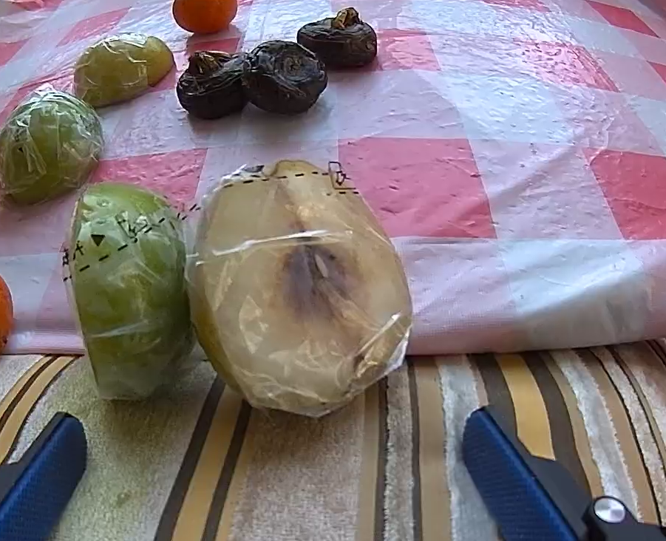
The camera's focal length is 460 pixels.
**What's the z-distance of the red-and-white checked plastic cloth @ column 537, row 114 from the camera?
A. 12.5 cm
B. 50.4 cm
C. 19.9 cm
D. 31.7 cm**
C

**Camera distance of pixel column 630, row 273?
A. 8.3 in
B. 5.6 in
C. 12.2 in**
B

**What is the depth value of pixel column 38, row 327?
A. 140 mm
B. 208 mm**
A

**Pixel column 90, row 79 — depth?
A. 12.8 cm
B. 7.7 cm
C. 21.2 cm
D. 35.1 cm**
C

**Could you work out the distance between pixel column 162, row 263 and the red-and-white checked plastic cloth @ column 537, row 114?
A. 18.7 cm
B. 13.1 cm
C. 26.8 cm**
A

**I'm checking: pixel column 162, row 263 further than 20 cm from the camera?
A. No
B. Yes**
A

